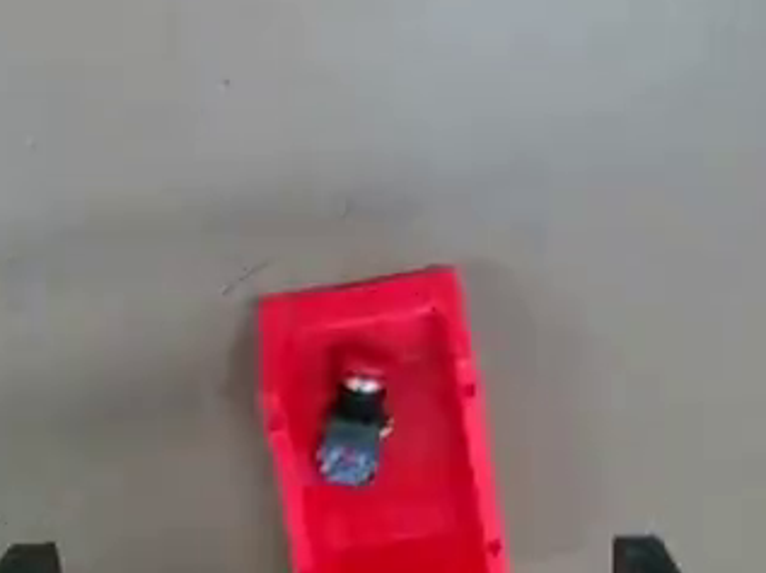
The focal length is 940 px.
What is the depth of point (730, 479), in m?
0.580
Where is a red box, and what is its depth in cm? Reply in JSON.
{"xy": [428, 540], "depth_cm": 56.2}
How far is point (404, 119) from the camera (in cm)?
54.6
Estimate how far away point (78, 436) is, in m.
0.572
